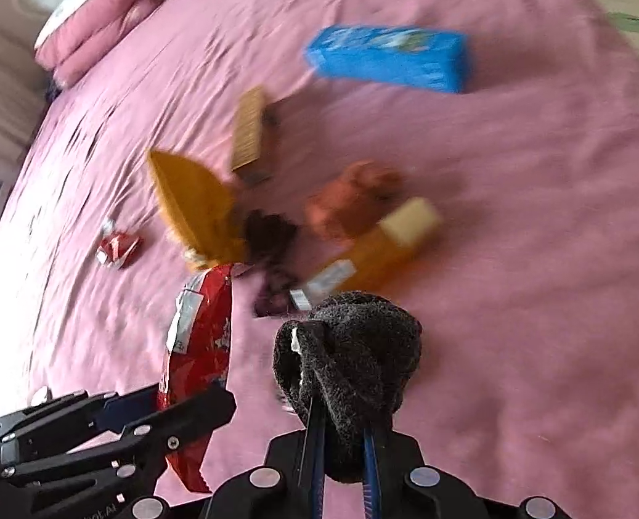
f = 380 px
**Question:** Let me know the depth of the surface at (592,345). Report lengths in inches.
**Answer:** Its depth is about 7.7 inches.

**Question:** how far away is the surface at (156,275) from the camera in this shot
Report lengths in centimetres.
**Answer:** Roughly 42.9 centimetres from the viewpoint.

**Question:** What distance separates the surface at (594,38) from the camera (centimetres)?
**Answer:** Somewhere near 28.0 centimetres.

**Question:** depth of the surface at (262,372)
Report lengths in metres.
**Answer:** Depth: 0.304 metres.

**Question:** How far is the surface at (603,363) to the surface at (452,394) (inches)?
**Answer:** Around 4.3 inches.

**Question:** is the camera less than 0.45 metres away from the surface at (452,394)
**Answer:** Yes.

